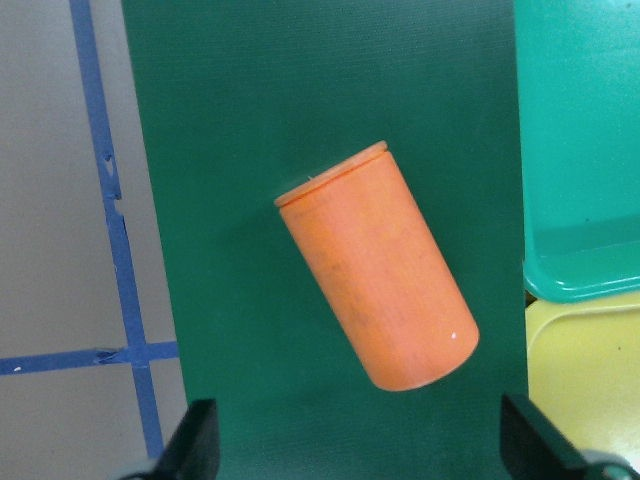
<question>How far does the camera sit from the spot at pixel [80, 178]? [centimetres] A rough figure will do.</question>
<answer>25 centimetres</answer>
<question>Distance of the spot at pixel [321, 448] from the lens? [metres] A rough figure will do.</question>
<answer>0.20 metres</answer>
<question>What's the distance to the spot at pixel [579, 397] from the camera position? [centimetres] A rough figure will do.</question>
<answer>28 centimetres</answer>
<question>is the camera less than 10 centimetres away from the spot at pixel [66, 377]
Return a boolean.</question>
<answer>false</answer>
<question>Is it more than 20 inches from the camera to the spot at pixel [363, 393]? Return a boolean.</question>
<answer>false</answer>
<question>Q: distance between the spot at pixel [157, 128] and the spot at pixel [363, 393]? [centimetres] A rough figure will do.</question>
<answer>14 centimetres</answer>
